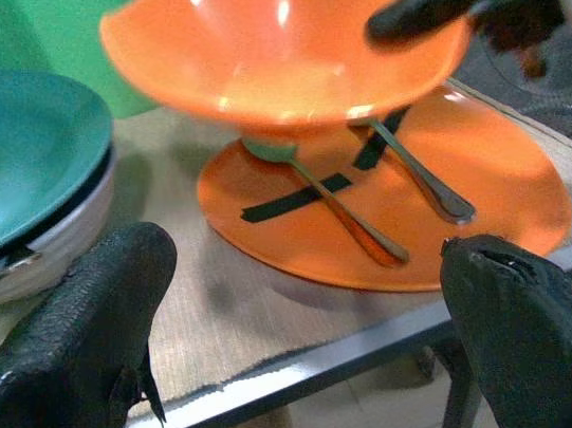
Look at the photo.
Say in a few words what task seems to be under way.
Handling tableware on a table
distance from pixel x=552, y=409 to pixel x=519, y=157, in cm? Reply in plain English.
As the crow flies, pixel x=552, y=409 to pixel x=519, y=157 is 25.8 centimeters.
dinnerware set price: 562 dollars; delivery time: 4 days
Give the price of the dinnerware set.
562 dollars
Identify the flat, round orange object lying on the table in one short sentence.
It is an orange plate or round mat.
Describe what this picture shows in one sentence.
A close-up view of a tabletop shows a flat orange plate with two utensils and strips of black tape, an orange dish held above it, stacked bowls at the left, and dark gripper fingers at the edges.
